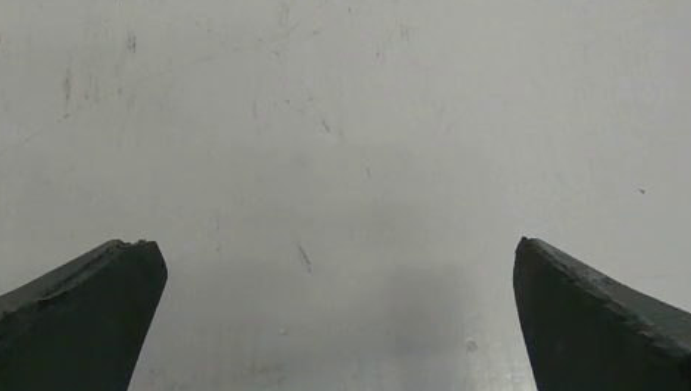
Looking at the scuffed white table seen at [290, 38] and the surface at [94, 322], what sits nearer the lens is the surface at [94, 322].
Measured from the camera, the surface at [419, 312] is 201 mm away.
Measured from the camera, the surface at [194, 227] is 207 mm away.
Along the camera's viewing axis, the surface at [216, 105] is 220 mm out.
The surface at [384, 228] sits 209 mm from the camera.
